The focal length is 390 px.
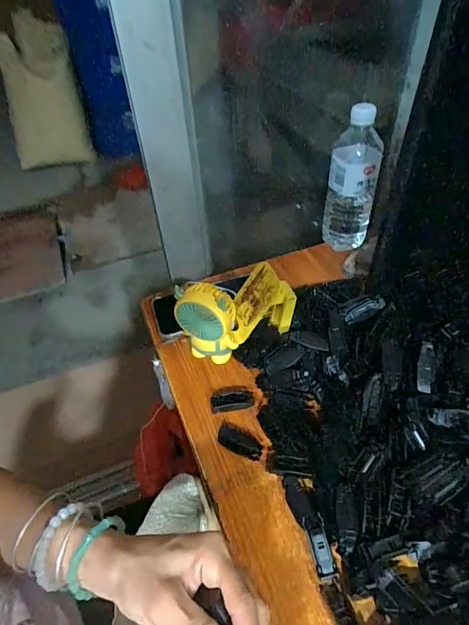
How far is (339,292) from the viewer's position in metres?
0.52

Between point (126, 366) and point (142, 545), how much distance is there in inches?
41.61

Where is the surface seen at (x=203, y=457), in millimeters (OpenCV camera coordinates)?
(-32, 151, 404)

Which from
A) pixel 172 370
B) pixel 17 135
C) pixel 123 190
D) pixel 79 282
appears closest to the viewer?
pixel 172 370

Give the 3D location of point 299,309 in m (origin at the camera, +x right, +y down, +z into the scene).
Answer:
(0.085, -0.004, 0.505)

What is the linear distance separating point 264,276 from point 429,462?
0.792 feet

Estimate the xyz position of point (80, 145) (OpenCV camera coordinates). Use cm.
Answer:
(-81.3, -88.2, 204.4)

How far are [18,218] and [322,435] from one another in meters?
1.97

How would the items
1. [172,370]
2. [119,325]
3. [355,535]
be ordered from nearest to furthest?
[355,535], [172,370], [119,325]

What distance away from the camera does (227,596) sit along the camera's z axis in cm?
22.9

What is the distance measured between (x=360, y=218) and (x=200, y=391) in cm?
36.8

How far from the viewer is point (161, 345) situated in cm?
51.1

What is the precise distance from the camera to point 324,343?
43.6 centimetres

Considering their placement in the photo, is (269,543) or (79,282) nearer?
(269,543)

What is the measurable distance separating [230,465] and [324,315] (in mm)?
209

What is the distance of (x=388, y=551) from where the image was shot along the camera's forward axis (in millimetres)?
311

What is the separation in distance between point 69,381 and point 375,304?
3.519ft

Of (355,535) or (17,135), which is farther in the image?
(17,135)

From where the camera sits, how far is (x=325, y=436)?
1.255 ft

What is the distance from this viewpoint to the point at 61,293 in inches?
61.72

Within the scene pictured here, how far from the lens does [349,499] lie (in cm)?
34.1

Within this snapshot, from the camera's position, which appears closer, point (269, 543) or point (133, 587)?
point (133, 587)

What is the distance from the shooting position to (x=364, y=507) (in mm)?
331
